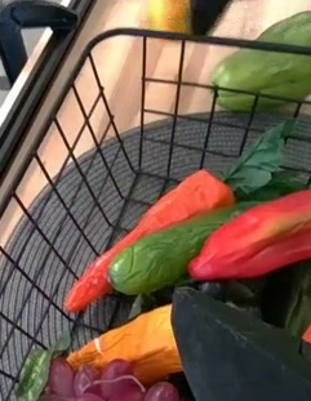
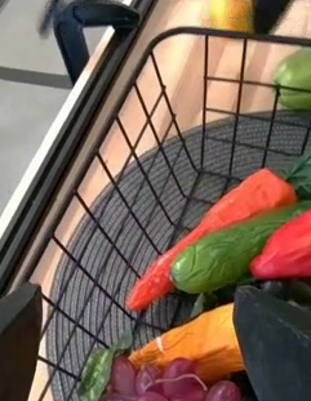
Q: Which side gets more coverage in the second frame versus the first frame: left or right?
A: left
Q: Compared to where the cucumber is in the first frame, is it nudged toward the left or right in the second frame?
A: right
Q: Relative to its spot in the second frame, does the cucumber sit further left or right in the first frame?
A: left
